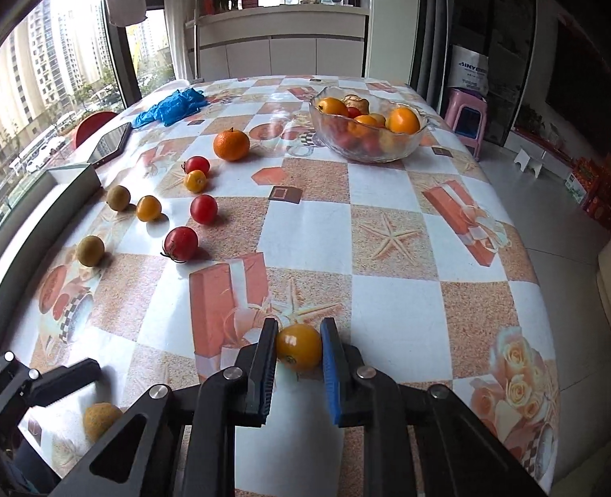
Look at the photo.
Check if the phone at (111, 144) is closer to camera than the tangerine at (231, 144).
No

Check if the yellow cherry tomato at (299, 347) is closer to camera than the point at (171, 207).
Yes

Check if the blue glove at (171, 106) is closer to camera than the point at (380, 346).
No

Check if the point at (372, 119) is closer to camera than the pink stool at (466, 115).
Yes

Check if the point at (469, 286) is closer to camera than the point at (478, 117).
Yes

